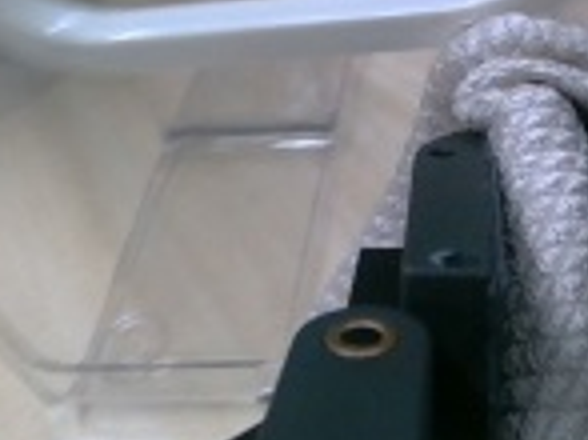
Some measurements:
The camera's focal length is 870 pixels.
What's the z-distance of point [546, 186] from the camera? roughly 0.088 metres
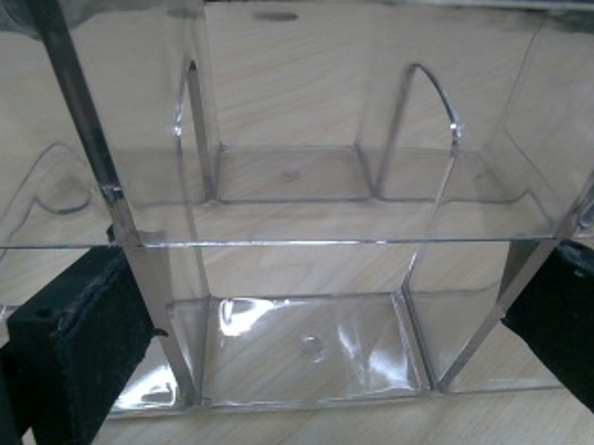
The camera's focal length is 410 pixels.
What's the z-distance of point [387, 278] from the camera? roughly 0.172 metres
